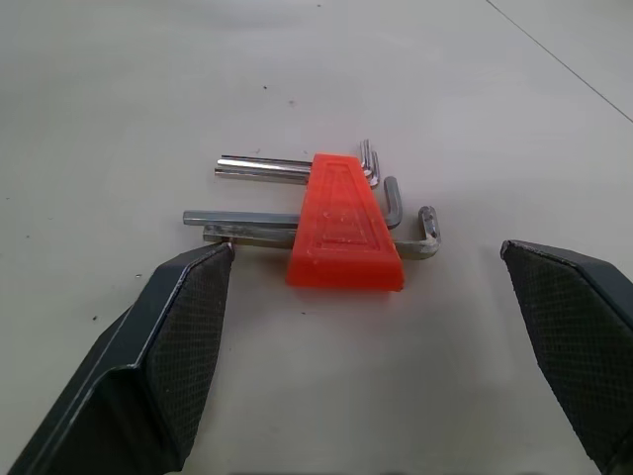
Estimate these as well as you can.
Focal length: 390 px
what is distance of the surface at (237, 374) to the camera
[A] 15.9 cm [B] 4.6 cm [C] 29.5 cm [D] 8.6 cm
D
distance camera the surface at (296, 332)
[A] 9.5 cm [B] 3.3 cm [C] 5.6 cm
A
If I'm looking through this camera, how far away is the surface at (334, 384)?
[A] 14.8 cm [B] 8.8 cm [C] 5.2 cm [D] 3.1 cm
B
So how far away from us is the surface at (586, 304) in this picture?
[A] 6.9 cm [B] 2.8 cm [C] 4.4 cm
A
